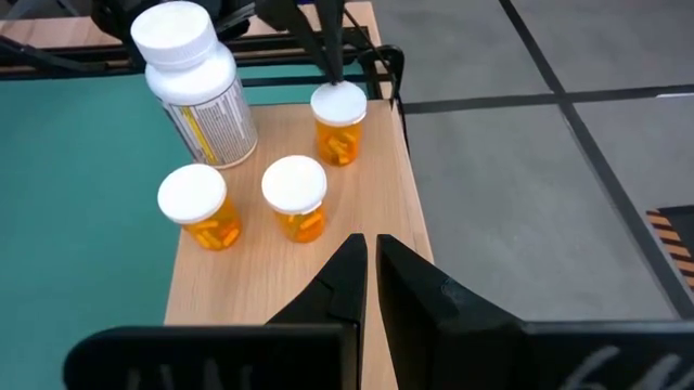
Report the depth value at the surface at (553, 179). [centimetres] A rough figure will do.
153 centimetres
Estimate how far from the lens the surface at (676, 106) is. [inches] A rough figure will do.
69 inches
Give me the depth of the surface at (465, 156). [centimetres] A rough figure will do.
158 centimetres
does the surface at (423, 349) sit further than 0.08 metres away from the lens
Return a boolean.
false
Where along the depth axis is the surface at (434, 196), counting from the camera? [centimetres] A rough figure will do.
147 centimetres
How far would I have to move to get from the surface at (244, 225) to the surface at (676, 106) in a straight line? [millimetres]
2324 millimetres
